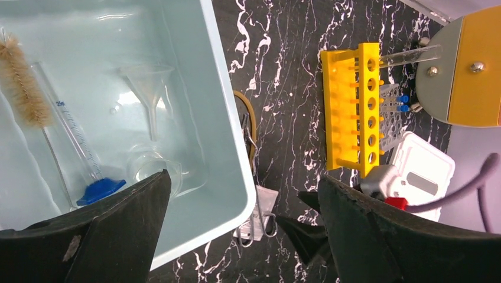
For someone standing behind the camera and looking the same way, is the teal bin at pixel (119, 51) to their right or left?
left

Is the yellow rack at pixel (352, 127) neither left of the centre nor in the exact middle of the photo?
yes

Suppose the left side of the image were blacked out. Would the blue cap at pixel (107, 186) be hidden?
yes

